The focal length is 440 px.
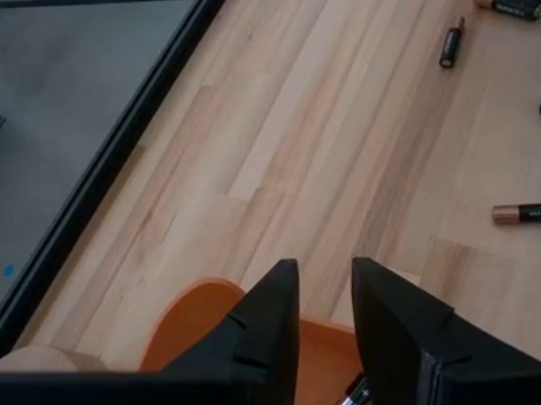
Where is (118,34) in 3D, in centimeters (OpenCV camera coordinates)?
(-80.9, -90.0, 233.2)

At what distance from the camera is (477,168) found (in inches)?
10.56

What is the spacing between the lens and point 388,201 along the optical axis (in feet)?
0.932

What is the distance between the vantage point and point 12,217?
76.04 inches

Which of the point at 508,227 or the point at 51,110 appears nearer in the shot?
the point at 508,227

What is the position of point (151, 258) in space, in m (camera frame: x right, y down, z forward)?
(-0.095, 0.045, 0.349)

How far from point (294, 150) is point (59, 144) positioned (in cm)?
200.9

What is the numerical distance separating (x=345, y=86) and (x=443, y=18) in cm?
9.2

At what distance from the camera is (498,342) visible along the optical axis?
64mm

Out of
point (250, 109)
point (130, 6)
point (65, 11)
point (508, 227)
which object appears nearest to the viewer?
point (508, 227)

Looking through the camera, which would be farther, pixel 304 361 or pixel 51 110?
pixel 51 110

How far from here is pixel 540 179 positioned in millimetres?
249

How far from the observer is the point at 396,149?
30.0 cm

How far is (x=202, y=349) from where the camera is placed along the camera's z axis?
6.3cm

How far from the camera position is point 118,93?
205.6cm

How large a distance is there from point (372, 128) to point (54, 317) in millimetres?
299

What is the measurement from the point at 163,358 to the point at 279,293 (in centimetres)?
16.0

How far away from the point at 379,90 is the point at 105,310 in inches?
10.76

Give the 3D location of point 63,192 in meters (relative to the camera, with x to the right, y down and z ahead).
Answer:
(-0.882, -0.043, 1.869)

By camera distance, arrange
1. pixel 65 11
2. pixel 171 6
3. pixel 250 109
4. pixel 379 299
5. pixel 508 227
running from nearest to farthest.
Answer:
pixel 379 299, pixel 508 227, pixel 250 109, pixel 171 6, pixel 65 11

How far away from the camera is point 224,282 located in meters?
0.217

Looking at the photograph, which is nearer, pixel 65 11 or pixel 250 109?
pixel 250 109

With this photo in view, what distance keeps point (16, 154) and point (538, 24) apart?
93.41 inches
